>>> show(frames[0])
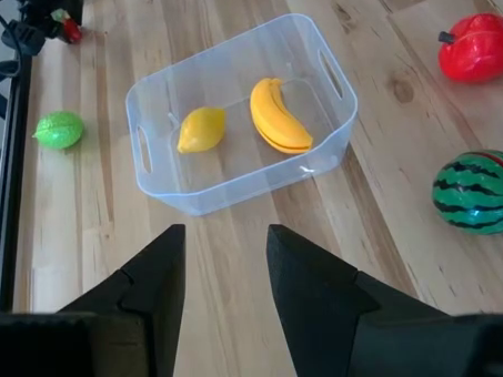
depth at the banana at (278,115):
34.1 cm
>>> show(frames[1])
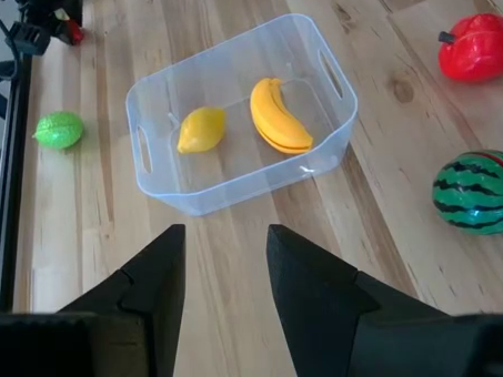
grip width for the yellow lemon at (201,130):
4.7 cm
